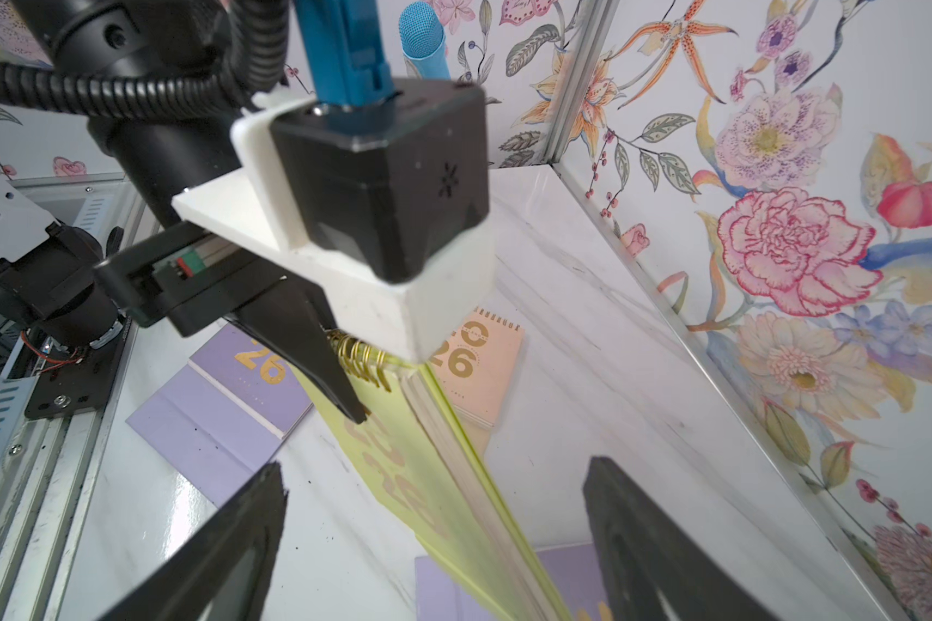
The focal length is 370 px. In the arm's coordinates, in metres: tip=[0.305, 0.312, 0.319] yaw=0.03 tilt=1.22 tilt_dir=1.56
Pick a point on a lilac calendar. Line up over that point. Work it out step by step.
Lilac calendar: pixel (217, 420)
Going straight down, the gripper lands at: (392, 598)
Offset right in the picture ~ -0.200 m
Offset up in the picture ~ 0.135 m
Picture right, in the arm's axes = (cos(yaw), sin(yaw)) = (cos(0.03), sin(0.03)) = (1.000, 0.030)
Picture up, in the arm's axes = (-sin(yaw), cos(yaw)) = (-0.030, 1.000)
Move = offset right * picture right + offset up * picture up = -0.200 * (1.000, 0.030) + 0.135 * (-0.030, 1.000) = (-0.204, 0.129) m
New position = tip + move = (0.305, 0.312) + (-0.204, 0.129) = (0.101, 0.441) m
Length of the move = sqrt((-0.204)**2 + 0.129**2) = 0.241 m
Lined up before moving (within 0.02 m)? 0.241 >= 0.02, so no
